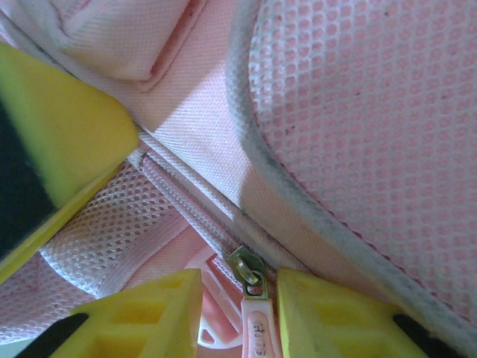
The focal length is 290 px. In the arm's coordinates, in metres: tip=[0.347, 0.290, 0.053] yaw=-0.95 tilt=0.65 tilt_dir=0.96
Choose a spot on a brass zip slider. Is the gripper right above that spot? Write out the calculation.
Brass zip slider: at (247, 268)
Where the gripper would land: (241, 283)
Gap right in the image ≈ 0.004 m
Gap up in the image ≈ 0.006 m
Image right, in the arm's axes = (cos(yaw), sin(yaw)) = (cos(-0.95), sin(-0.95)) = (0.582, -0.813)
Image up, in the arm's axes = (-sin(yaw), cos(yaw)) = (0.813, 0.582)
Move = gap right × image right + gap up × image up = 0.004 × (0.582, -0.813) + 0.006 × (0.813, 0.582) = (0.007, 0.000) m
New position = tip + move = (0.347, 0.290) + (0.007, 0.000) = (0.354, 0.290) m
Distance to move = √(0.007² + 0.000²) = 0.007 m
Lined up (within 0.02 m)? 0.007 < 0.02, so yes
